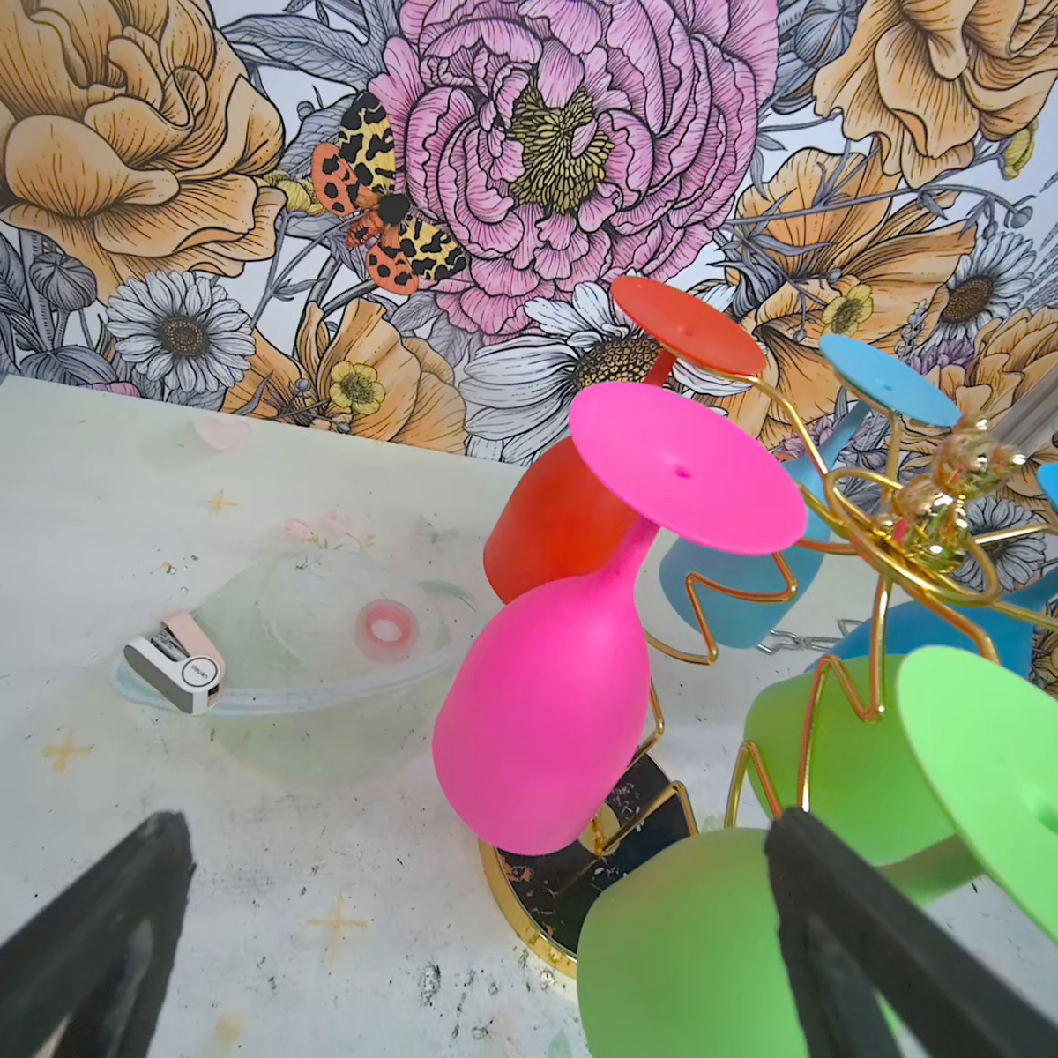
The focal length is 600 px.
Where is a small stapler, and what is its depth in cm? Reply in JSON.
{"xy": [176, 659], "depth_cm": 38.3}
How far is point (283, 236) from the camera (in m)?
0.53
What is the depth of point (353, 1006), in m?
0.31
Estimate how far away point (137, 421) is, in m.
0.56
